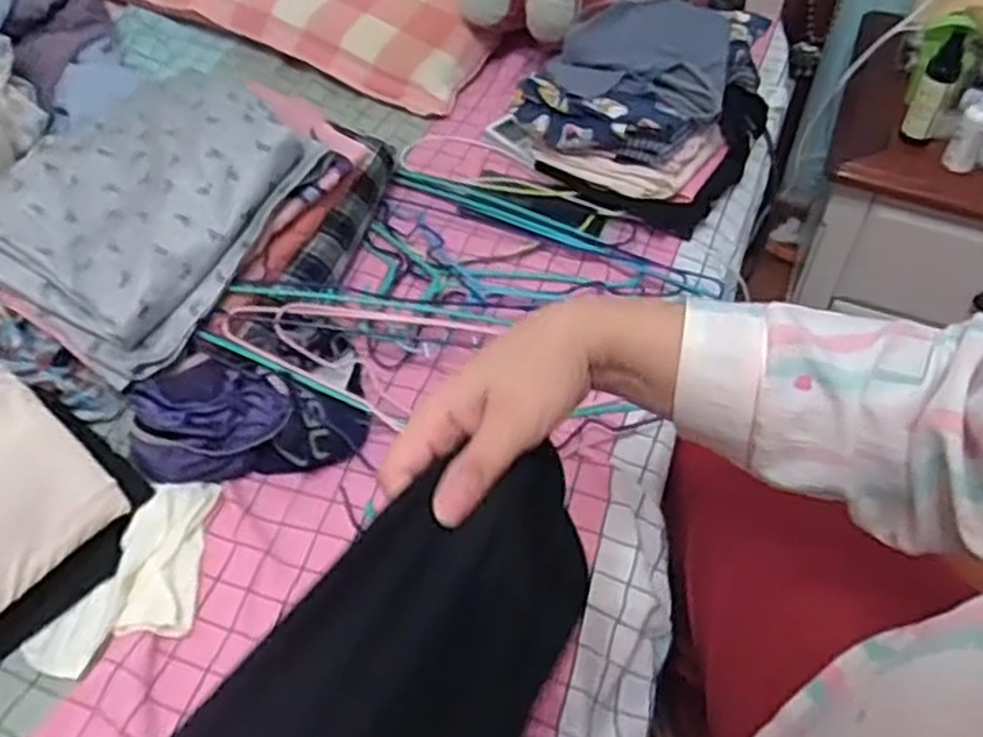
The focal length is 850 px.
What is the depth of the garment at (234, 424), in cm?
73.4
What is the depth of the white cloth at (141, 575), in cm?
65.2
